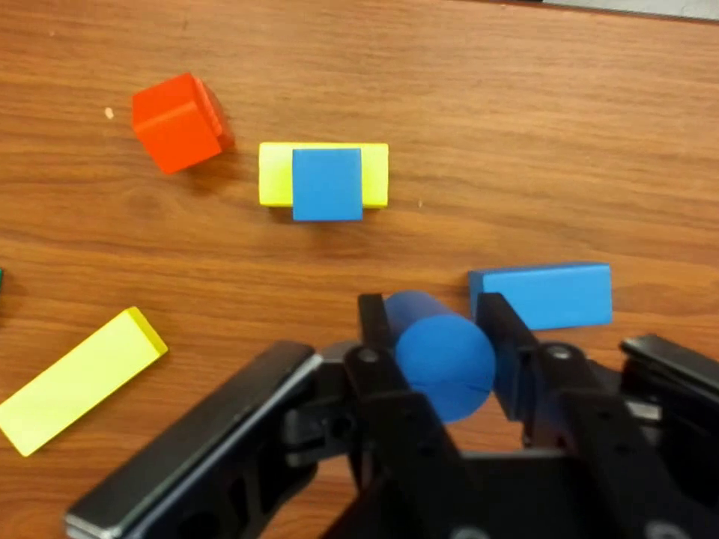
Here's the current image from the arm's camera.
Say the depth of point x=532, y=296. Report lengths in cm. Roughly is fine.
27 centimeters or so.
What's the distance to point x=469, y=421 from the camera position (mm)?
307 millimeters or so.
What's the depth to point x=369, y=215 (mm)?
I'd say 295 millimeters.
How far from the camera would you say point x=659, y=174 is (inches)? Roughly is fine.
Depth: 12 inches.
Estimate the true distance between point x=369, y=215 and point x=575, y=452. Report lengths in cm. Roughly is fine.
21 centimeters or so.
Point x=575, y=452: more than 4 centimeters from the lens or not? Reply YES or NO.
YES
